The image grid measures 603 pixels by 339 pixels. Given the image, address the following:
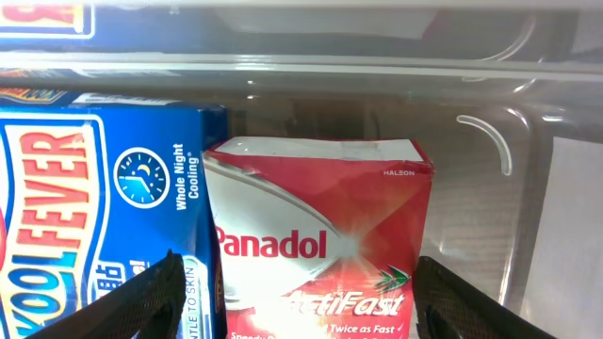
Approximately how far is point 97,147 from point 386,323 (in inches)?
4.38

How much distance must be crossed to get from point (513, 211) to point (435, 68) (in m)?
0.067

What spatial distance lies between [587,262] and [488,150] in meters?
0.065

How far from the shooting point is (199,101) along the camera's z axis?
0.126 metres

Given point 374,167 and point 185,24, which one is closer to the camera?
point 374,167

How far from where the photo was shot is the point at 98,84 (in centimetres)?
12.7

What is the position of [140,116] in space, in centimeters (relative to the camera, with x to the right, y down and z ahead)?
(-5.1, -1.7, 9.7)

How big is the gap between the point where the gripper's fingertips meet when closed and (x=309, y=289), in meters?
0.005

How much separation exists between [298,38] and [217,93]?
39 mm

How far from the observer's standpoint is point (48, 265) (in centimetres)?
11.1

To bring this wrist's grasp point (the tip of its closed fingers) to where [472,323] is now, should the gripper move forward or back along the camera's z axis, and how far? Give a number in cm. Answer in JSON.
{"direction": "back", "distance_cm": 3.1}

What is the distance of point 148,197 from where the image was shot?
10.2 centimetres

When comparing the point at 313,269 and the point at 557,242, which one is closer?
the point at 313,269

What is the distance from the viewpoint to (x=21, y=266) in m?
0.113

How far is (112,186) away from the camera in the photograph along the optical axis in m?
0.103

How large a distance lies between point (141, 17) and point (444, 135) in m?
0.130

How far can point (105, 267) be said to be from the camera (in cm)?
10.9

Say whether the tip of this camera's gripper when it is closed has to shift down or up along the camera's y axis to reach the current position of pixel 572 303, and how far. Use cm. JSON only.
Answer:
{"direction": "down", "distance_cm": 2.3}

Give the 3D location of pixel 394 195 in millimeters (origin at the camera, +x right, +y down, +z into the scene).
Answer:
(28, 8, 90)

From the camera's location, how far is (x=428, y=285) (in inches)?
3.37

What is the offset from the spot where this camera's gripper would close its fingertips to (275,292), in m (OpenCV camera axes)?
(-0.007, 0.005, 0.002)

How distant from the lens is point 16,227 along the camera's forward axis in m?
0.110

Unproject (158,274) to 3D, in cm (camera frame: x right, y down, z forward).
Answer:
(-3.6, 2.8, 7.9)
